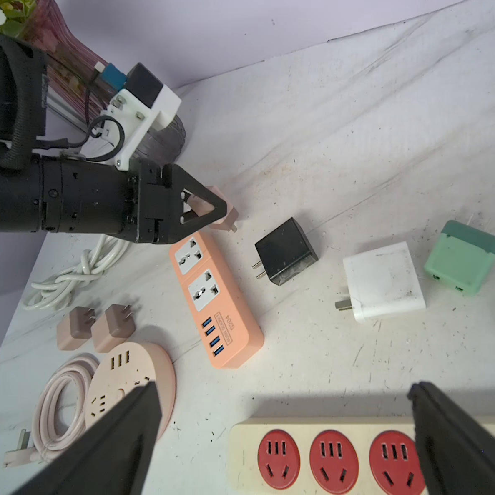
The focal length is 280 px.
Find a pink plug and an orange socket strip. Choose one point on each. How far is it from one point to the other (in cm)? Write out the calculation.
Pink plug: at (230, 219), depth ~ 35.7 cm
Orange socket strip: at (215, 299), depth ~ 30.3 cm
Offset across the image ~ 8.4 cm
Depth offset = 35.7 - 30.3 = 5.4 cm
Distance = sqrt(offset across the image**2 + depth offset**2) = sqrt(8.4**2 + 5.4**2) = 10.0 cm
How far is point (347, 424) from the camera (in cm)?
21.9
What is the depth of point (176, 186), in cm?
26.5
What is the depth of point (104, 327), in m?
0.36
